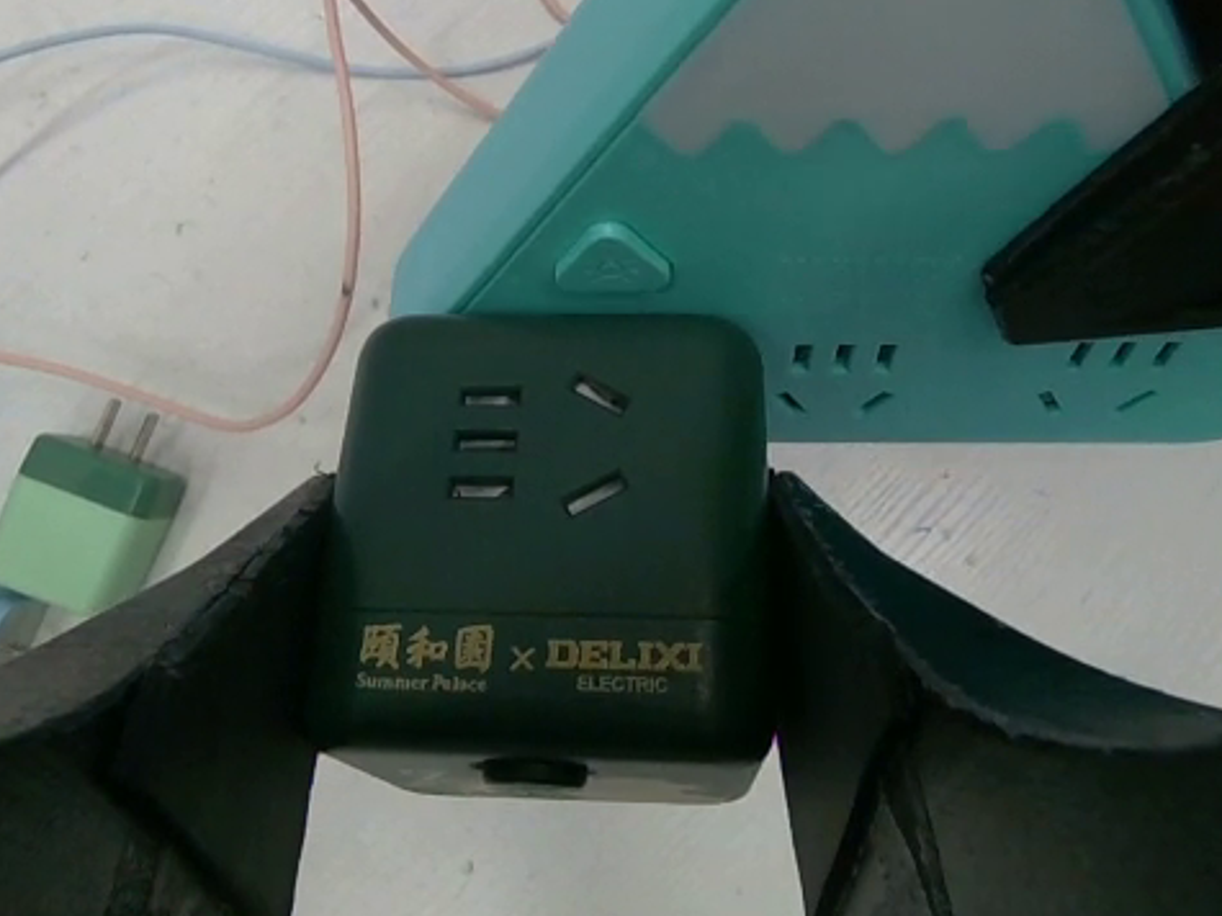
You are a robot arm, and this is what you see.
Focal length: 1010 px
depth reading for the dark green cube plug seen at 549,497:
122 mm
width of the dark green cube plug seen at 549,497 in scene:
53 mm
